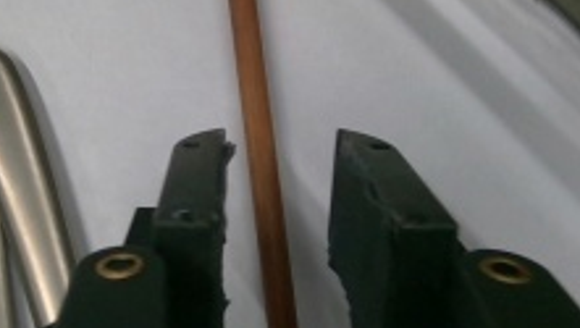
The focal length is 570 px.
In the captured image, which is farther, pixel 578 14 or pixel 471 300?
pixel 578 14

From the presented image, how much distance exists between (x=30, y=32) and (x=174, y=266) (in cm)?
9.6

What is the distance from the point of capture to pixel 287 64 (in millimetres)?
138

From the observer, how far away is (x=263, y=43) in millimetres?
140

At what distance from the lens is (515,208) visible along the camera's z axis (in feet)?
0.422

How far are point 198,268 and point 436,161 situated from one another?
0.243ft

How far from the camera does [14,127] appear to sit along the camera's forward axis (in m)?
0.127

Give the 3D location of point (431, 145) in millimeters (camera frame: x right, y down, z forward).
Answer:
(31, -4, 132)

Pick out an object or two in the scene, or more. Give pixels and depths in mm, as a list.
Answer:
- brown chopstick [253, 122]: 130 mm

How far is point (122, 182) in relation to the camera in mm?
127

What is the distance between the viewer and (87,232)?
0.124 m

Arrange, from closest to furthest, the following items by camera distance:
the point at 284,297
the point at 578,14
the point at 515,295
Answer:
the point at 515,295 → the point at 284,297 → the point at 578,14

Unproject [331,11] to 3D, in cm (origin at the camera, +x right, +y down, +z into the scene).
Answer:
(1.0, -3.8, 14.4)

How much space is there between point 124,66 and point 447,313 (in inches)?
3.80

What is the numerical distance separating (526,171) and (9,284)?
114 millimetres

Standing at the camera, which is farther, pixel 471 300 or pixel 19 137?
pixel 19 137

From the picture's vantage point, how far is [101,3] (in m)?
0.142

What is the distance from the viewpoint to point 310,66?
0.138 m
